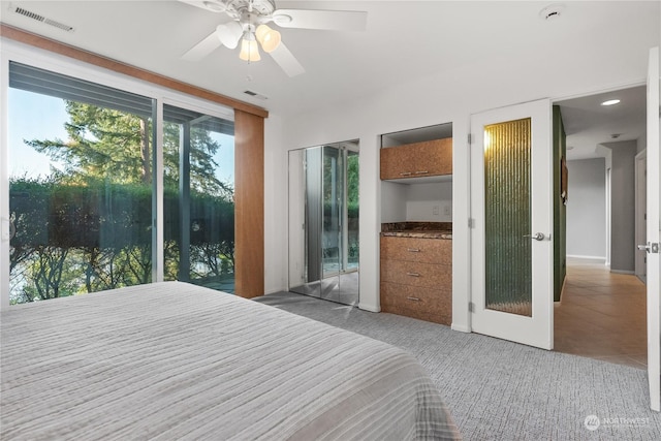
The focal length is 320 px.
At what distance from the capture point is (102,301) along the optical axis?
1697 mm

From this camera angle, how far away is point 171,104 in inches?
139

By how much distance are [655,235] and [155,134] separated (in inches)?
164

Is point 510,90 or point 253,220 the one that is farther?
point 253,220

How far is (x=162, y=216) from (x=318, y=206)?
192 cm

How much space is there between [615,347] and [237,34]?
378 cm

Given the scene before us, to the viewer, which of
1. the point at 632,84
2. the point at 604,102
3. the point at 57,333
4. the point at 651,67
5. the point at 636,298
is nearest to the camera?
the point at 57,333

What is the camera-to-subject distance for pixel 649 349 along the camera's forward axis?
1916mm

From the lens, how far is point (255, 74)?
3.26 m

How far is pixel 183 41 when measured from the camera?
8.66ft

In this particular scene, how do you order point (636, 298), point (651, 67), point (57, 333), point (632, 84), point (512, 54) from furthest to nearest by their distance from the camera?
point (636, 298), point (512, 54), point (632, 84), point (651, 67), point (57, 333)

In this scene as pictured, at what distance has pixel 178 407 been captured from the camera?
0.74 m

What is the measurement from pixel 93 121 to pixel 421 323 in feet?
12.4

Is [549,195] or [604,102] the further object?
[604,102]

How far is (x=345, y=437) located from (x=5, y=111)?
3431mm

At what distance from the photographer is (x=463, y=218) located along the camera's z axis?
3090mm

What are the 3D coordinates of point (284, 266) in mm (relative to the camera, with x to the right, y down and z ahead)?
(-685, 693, 4727)

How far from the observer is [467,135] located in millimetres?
3059

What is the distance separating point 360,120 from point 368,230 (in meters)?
1.34

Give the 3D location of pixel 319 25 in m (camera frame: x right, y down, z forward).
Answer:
(-0.06, -1.15, 1.86)

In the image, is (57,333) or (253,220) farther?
(253,220)

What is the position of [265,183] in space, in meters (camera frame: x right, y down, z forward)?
(-0.92, -0.53, 4.50)

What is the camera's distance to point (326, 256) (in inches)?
171
